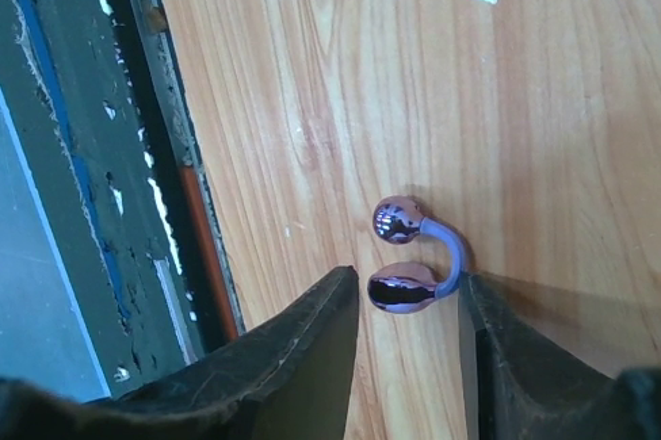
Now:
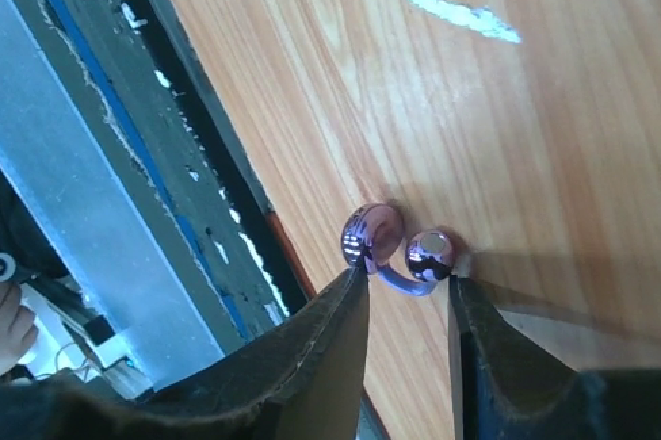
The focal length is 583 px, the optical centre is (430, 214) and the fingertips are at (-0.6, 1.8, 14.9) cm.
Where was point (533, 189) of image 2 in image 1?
[478, 140]
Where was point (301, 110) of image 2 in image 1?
[262, 49]
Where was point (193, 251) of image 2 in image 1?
[83, 197]
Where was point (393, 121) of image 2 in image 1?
[358, 66]
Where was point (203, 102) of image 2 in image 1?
[140, 38]
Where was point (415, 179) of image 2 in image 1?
[366, 125]
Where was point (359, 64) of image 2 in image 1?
[338, 8]
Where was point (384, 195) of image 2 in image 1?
[328, 140]
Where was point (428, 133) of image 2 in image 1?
[390, 81]
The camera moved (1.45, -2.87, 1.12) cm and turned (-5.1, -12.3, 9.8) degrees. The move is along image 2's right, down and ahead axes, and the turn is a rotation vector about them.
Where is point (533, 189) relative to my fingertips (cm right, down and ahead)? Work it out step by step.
Same point in image 1: (478, 140)
Lens distortion: small
With the camera's turn undone = (478, 140) rotated by (5.1, 12.3, -9.8) degrees = (591, 64)
Disparity in y = 64 - 189 = -125 px
Pixels from centre = 64 - 214 = -150 px
Depth = (focal length * move down - pixels from centre * move ahead) / disparity = (583 * (-2.87) - (-150) * 1.12) / (-125) = (-1673.21 - (-168)) / (-125) = -1505.21 / (-125) = 12.0 cm
Right of the camera = (x - centre x) * depth / focal length = (533 - 430) * 12.0 / 583 = 2.1 cm
Down from the camera = (y - centre y) * depth / focal length = (189 - 214) * 12.0 / 583 = -0.5 cm
Offset = (right, down, depth) - fingertips = (2.1, -0.5, 12.0) - (-0.6, 1.8, 14.9) = (2.7, -2.3, -2.9) cm
Would the fingertips close on that exact spot? no
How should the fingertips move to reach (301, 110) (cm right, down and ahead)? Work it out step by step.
Same point in image 1: (262, 49)
Lens distortion: small
With the camera's turn undone = (262, 49) rotated by (5.1, 12.3, -9.8) degrees = (359, 20)
Disparity in y = 20 - 110 = -90 px
Pixels from centre = 20 - 214 = -194 px
Depth = (focal length * move down - pixels from centre * move ahead) / disparity = (583 * (-2.87) - (-194) * 1.12) / (-90) = (-1673.21 - (-217.28)) / (-90) = -1455.93 / (-90) = 16.2 cm
Right of the camera = (x - centre x) * depth / focal length = (301 - 430) * 16.2 / 583 = -3.6 cm
Down from the camera = (y - centre y) * depth / focal length = (110 - 214) * 16.2 / 583 = -2.9 cm
Offset = (right, down, depth) - fingertips = (-3.6, -2.9, 16.2) - (-0.6, 1.8, 14.9) = (-3.0, -4.7, 1.3) cm
Would the fingertips close on that exact spot? no
